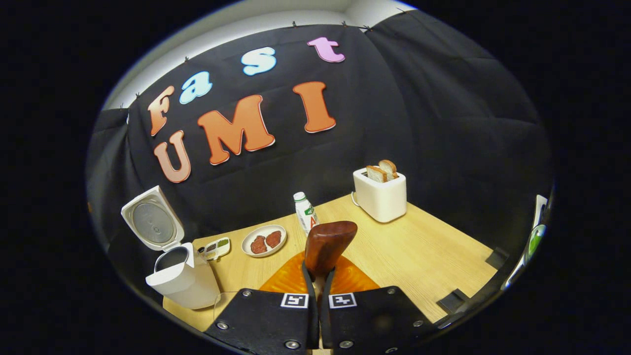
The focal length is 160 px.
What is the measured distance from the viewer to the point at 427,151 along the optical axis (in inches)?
28.52

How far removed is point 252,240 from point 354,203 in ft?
1.535

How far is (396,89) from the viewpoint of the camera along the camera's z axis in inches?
28.26

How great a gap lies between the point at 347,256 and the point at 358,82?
0.921 meters

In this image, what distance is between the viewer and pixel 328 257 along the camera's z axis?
9.0 cm

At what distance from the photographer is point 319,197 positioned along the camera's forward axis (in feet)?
2.714

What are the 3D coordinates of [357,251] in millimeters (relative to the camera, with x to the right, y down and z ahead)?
(116, 226, 389)

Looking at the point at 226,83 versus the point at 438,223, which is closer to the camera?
the point at 438,223

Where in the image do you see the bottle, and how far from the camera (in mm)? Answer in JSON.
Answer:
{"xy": [306, 213], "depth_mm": 470}

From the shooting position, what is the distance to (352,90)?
70.0 cm

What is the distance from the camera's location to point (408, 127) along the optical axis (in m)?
0.797

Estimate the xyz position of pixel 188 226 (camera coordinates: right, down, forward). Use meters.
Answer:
(-0.875, 0.352, 0.764)

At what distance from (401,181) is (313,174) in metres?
0.458

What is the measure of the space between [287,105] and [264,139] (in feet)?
0.717

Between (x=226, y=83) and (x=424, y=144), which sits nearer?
(x=226, y=83)

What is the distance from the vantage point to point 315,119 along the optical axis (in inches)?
28.02

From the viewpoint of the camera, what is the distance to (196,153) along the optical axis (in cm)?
64.8
